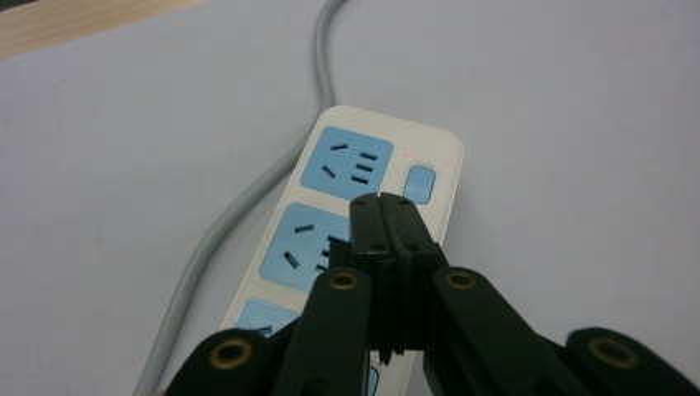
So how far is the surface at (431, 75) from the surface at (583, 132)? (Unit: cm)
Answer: 9.2 cm
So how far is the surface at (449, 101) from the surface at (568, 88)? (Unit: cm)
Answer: 7.3 cm
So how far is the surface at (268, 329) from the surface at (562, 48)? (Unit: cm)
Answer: 24.0 cm
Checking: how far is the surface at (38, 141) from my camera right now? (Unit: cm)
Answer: 21.0 cm
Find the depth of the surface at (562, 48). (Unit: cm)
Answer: 22.7 cm
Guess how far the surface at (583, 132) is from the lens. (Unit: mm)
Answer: 199 mm
